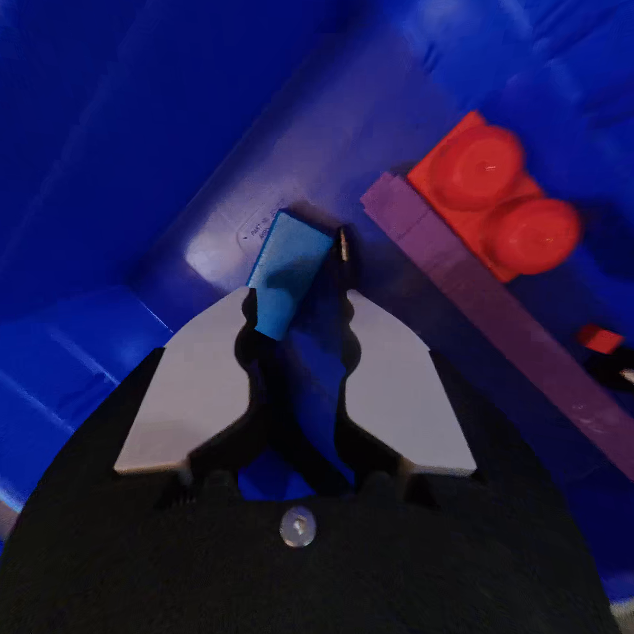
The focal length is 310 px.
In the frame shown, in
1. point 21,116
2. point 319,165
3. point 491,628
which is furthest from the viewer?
point 319,165

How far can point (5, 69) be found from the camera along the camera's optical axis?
0.193 ft

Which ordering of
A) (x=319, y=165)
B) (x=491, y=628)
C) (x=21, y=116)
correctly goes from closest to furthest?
(x=491, y=628)
(x=21, y=116)
(x=319, y=165)

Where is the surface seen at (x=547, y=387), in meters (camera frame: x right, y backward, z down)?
(0.109, -0.152, 0.033)

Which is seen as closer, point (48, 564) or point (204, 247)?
point (48, 564)

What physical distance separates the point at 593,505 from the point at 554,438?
3.7 centimetres

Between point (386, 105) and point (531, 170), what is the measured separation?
2.51 inches

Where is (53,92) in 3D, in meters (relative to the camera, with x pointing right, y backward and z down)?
(-0.062, -0.069, -0.053)

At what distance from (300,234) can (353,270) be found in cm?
3.2

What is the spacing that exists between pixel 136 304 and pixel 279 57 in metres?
0.143

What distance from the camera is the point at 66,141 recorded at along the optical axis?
81 mm

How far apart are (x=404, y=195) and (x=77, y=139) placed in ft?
0.366

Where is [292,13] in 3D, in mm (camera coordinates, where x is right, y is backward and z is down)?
(-9, -104, -104)

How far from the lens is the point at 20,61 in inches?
2.35

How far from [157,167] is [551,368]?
7.51 inches

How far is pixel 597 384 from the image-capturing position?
0.149 m

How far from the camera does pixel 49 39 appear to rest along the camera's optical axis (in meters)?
0.061

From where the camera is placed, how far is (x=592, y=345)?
5.90 inches

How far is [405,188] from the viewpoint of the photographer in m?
0.127

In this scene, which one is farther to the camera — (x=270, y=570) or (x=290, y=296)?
(x=290, y=296)

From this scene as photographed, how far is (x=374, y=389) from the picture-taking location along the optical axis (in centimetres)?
8.1

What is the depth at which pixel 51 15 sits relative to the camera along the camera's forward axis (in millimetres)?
58

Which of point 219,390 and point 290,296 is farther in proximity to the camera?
point 290,296
